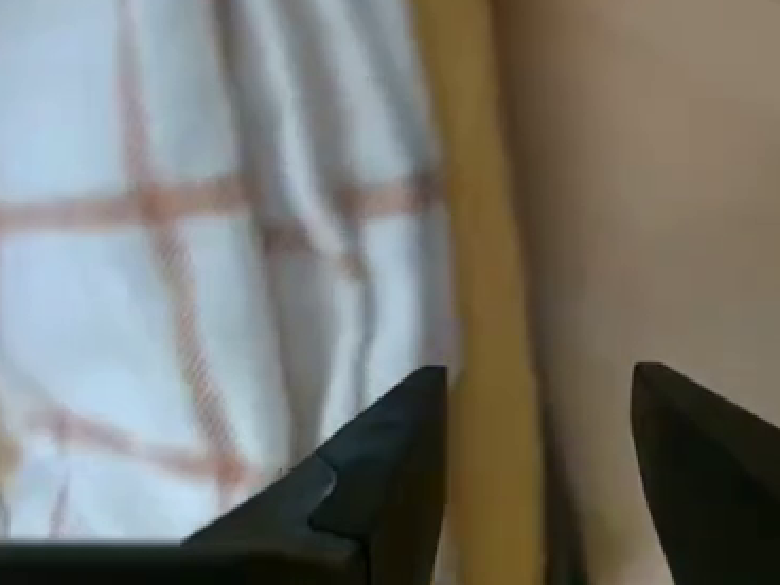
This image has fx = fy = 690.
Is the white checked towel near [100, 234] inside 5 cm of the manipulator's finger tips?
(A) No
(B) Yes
A
